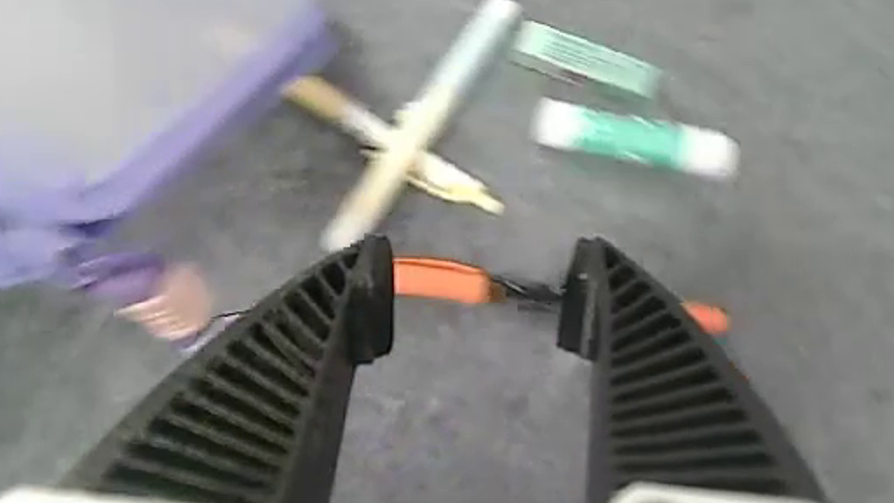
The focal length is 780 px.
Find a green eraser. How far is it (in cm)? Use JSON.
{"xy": [546, 49], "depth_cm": 35.4}
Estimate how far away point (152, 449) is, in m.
0.077
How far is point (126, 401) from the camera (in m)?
0.284
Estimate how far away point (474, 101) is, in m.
0.346
